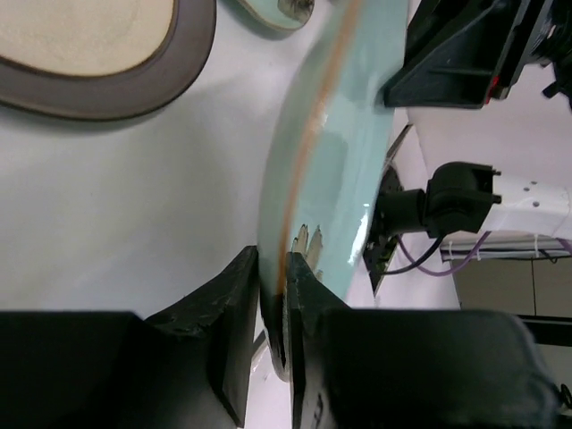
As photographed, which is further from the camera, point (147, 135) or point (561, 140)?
point (561, 140)

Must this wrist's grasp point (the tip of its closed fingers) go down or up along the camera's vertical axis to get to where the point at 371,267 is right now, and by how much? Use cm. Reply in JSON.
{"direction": "down", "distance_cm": 5.1}

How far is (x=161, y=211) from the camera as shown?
0.23m

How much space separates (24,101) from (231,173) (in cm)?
15.6

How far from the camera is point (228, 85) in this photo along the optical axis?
29.8cm

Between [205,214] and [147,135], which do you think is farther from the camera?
[205,214]

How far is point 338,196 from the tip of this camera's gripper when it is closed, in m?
0.07

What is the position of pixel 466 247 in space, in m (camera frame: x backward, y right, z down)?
(-0.747, 0.385, 0.063)

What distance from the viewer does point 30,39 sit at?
17.0 centimetres

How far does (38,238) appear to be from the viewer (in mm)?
174

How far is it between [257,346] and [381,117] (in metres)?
0.20

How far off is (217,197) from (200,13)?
0.425ft

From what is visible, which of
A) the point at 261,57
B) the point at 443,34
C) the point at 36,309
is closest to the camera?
the point at 36,309

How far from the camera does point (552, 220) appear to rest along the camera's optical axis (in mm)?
404

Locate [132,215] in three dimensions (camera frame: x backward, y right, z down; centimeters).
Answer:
(-21.6, -9.5, -0.1)

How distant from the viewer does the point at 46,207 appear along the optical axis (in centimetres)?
17.8

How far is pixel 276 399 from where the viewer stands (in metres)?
0.30

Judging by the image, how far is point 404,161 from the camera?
650 millimetres

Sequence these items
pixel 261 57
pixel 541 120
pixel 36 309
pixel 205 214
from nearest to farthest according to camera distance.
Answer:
pixel 36 309
pixel 205 214
pixel 261 57
pixel 541 120

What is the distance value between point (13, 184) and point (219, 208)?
13.4cm

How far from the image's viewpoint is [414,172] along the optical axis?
697mm

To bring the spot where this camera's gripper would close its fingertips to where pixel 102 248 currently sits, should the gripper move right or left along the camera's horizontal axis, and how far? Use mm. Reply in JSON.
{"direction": "left", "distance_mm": 99}

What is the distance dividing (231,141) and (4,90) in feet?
0.55

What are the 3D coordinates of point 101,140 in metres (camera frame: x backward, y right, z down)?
(-0.205, -0.108, -0.045)

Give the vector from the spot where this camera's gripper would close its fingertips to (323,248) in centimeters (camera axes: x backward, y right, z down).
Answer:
(-4.9, 2.7, 0.1)

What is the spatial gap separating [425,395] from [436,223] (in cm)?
45.3

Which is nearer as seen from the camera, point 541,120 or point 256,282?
point 256,282
